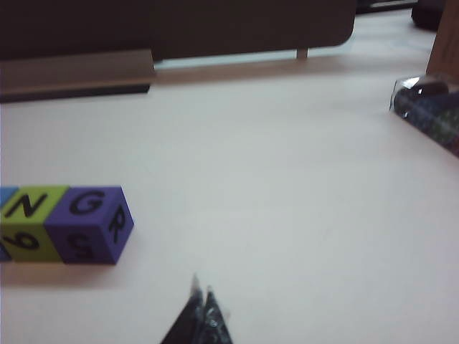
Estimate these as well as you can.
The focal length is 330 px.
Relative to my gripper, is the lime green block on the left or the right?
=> left
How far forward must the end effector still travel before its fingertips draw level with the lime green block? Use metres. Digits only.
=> 0.148
